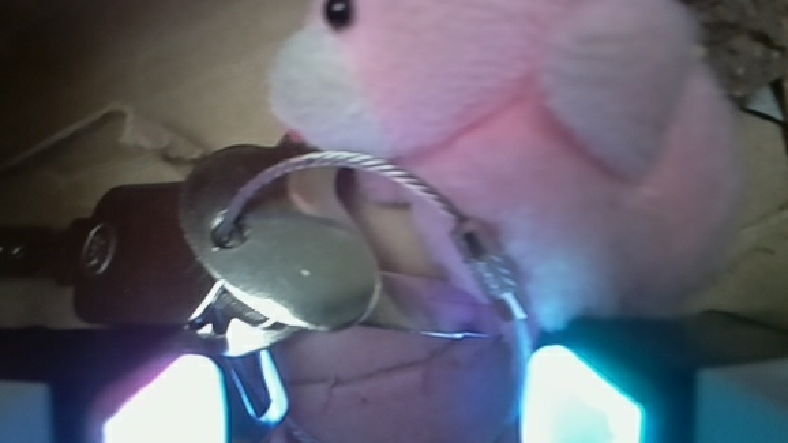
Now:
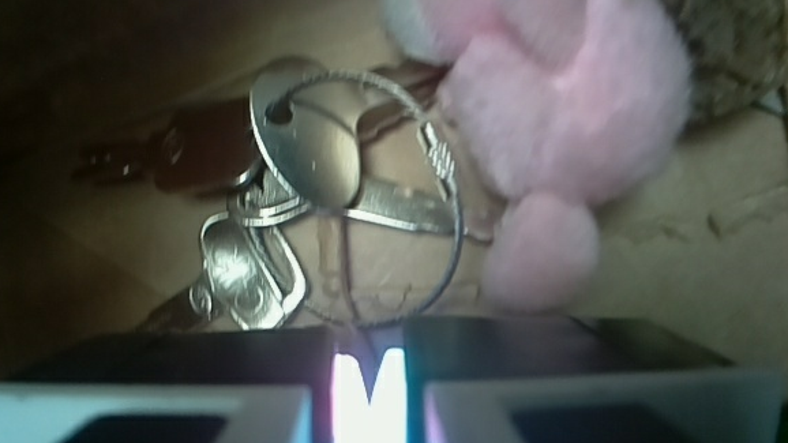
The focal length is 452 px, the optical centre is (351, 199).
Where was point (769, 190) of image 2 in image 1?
[770, 215]
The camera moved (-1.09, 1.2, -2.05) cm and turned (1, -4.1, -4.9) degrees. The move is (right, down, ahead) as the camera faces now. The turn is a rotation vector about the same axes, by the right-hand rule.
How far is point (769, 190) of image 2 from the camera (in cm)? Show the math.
Match in image 1: (770, 215)
Lens distortion: too large to triangulate
Estimated depth ~ 8.4 cm
